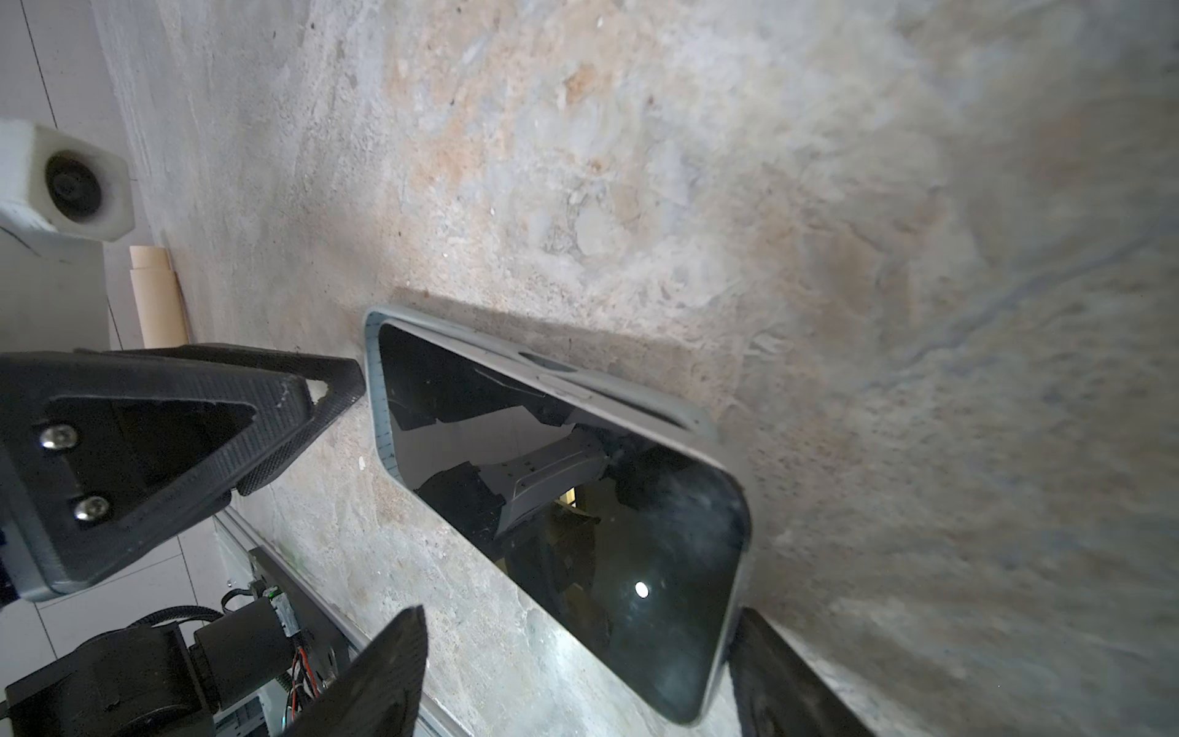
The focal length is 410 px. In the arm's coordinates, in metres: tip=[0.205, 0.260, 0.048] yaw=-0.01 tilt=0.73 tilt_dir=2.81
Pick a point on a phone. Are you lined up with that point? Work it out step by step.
Phone: at (579, 474)
Going straight down, the gripper lands at: (616, 583)
Gap right in the picture ≈ -0.012 m
Gap up in the picture ≈ 0.027 m
Picture right, in the arm's axes = (cos(yaw), sin(yaw)) = (cos(-0.01), sin(-0.01)) = (1.000, -0.010)
Picture up, in the arm's axes = (-sin(yaw), cos(yaw)) = (0.010, 1.000)
Move = gap right × picture right + gap up × picture up = -0.012 × (1.000, -0.010) + 0.027 × (0.010, 1.000) = (-0.012, 0.027) m
New position = tip + move = (0.205, 0.260) + (-0.012, 0.027) = (0.193, 0.287) m
Distance to move = √((-0.012)² + 0.027²) = 0.030 m
Lined up (within 0.02 m)? 0.030 ≥ 0.02, so no
